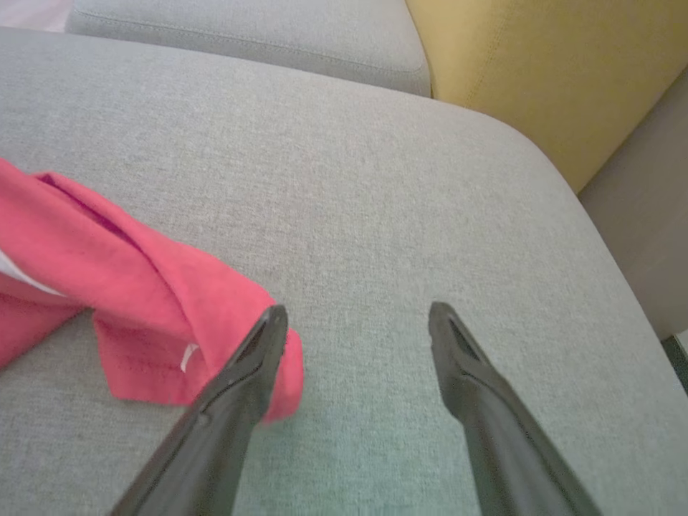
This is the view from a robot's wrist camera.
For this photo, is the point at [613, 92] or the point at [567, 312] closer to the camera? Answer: The point at [567, 312], by the look of it.
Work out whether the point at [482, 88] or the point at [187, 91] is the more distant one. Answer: The point at [482, 88] is the farther one.
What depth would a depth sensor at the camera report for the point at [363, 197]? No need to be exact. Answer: I'd say 25cm.
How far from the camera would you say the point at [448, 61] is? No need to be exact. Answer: Maybe 57cm.
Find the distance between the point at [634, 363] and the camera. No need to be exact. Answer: I'd estimate 22cm.
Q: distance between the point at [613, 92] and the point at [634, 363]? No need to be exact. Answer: Close to 46cm.
